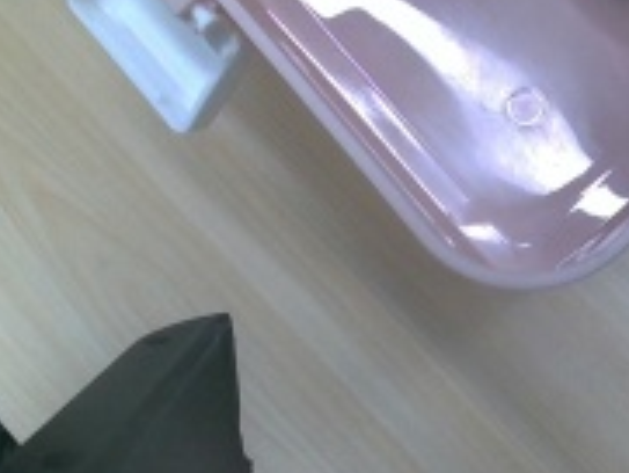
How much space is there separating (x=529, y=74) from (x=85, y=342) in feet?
0.637

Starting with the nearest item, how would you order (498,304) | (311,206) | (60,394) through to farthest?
(498,304) → (311,206) → (60,394)

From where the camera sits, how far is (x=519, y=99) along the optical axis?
0.873 ft

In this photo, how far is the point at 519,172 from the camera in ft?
0.865

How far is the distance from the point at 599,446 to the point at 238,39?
7.06 inches

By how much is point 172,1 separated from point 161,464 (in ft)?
0.367

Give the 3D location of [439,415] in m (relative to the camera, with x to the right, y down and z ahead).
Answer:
(0.045, 0.064, 0.265)

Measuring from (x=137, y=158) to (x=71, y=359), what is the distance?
0.266ft

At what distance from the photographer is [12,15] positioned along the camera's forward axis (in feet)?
1.069

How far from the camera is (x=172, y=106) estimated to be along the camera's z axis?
189 mm

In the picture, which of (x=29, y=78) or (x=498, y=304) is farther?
(x=29, y=78)

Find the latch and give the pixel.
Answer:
(151, 26)

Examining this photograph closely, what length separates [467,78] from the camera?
0.891 ft

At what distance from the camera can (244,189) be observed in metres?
0.293

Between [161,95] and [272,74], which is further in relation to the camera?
[272,74]

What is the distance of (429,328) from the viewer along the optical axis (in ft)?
0.882

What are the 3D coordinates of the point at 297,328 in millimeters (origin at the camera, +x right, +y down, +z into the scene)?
(-5, 34, 283)

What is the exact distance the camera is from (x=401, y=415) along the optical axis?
26.9cm
